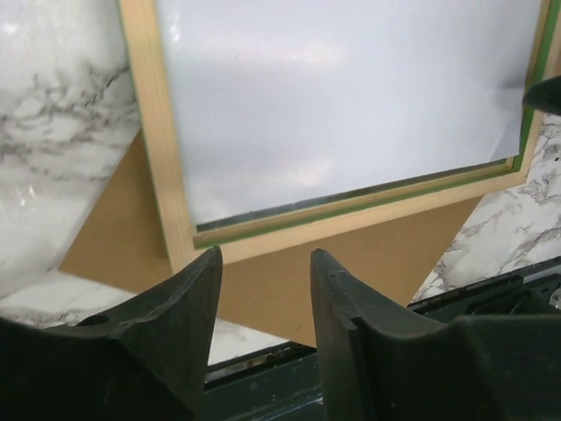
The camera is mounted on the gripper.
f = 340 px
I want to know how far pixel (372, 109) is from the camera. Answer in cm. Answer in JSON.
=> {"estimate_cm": 24.8}
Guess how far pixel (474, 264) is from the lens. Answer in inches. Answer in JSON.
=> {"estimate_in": 15.6}
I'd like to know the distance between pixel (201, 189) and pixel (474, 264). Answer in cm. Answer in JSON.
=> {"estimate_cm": 33.6}
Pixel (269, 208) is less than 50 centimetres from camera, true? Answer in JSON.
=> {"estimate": true}
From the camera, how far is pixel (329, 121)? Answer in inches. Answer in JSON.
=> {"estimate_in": 9.3}
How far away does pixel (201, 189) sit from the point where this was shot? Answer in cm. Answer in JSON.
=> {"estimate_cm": 21.5}
